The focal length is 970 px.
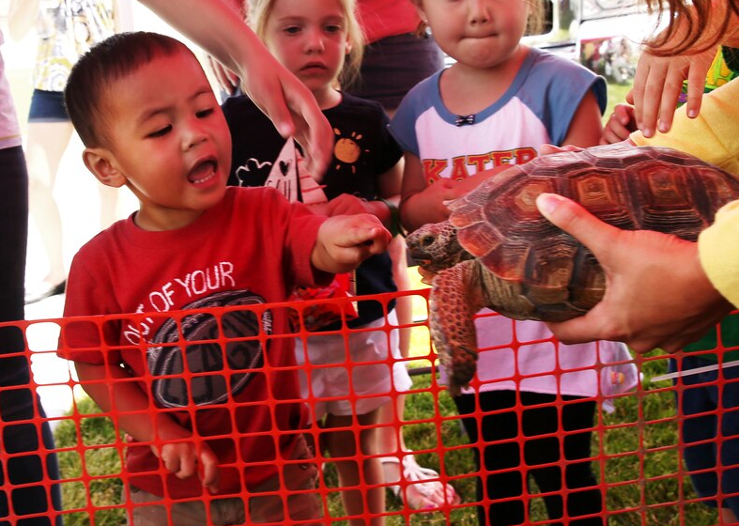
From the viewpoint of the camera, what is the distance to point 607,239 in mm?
1626

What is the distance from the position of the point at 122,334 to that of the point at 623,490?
2.07m

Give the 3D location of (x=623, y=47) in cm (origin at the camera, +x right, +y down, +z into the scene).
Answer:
(193, -163, 731)

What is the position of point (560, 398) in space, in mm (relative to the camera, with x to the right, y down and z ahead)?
(388, 276, 1943)

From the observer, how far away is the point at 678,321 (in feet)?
5.07

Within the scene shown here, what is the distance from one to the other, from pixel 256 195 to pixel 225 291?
0.83ft

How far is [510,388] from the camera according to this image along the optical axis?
2.55 metres

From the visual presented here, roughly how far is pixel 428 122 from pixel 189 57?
737 millimetres

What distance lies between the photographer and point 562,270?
176cm

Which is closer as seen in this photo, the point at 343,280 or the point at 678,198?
the point at 678,198

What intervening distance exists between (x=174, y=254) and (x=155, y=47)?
0.48 meters

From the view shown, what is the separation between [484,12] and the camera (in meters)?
2.59

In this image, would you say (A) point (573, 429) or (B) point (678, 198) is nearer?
(B) point (678, 198)

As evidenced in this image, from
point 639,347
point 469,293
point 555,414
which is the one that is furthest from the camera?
point 555,414

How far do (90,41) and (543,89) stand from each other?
5.02 meters

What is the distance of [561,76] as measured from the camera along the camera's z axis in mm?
2604

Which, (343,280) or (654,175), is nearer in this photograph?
(654,175)

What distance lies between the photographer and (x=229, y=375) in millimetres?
1989

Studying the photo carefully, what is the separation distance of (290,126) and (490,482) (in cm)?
129

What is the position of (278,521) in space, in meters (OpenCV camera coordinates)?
(-0.21, 0.61, 2.26)

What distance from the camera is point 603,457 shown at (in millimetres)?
2017

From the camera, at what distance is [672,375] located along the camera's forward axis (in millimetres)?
1863

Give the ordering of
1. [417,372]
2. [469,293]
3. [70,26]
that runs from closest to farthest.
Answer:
[469,293], [417,372], [70,26]
